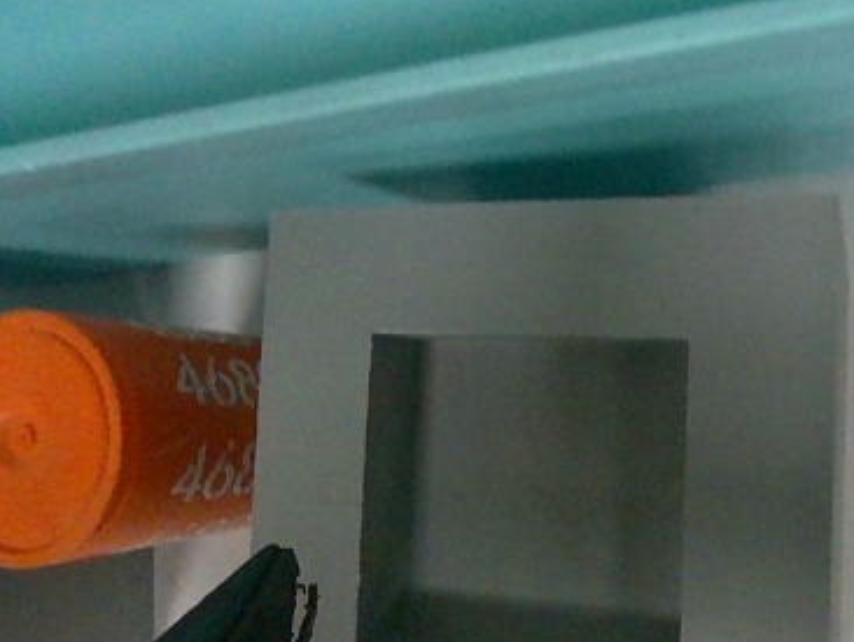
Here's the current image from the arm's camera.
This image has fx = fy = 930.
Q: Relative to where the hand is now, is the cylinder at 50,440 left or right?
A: left
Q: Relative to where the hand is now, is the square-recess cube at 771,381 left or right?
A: right
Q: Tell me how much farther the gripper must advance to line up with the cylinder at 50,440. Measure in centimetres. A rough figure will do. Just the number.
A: 6
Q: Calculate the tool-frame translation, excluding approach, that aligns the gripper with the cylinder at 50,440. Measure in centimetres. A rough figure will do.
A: 10 left and 3 down
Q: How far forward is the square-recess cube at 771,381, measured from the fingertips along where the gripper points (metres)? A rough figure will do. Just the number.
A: 0.03
